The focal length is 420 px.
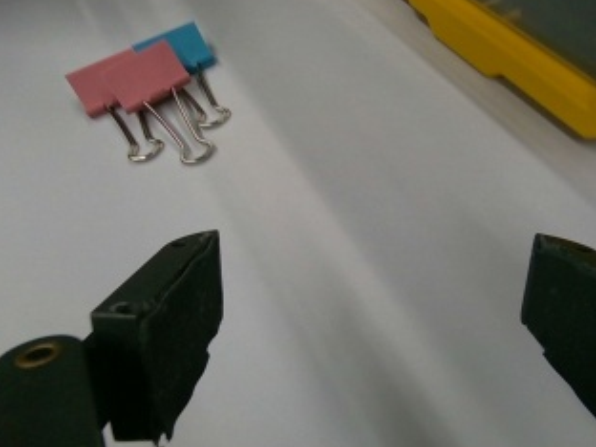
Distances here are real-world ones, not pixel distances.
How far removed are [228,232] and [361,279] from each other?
0.230 feet

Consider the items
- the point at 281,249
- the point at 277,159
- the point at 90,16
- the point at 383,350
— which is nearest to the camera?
the point at 383,350

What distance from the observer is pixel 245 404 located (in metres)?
0.165

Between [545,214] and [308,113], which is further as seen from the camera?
[308,113]

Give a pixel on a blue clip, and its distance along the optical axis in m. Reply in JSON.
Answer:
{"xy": [180, 42], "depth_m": 0.263}

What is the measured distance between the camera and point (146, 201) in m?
0.225

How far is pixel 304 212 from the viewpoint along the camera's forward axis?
8.10 inches

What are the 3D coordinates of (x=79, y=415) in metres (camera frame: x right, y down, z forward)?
(-0.025, 0.022, 0.049)

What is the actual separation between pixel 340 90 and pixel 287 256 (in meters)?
0.111

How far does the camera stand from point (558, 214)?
0.601ft

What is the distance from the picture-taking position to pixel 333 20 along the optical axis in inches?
11.06

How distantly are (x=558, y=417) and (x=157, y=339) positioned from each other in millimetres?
151

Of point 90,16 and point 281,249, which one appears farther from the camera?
point 90,16

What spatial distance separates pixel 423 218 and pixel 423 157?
0.122 feet

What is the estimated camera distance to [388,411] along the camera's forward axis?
155 mm

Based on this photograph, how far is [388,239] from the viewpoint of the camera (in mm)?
191

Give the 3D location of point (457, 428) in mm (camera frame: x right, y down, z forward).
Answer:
(59, 76, 148)

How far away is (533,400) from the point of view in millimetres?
148
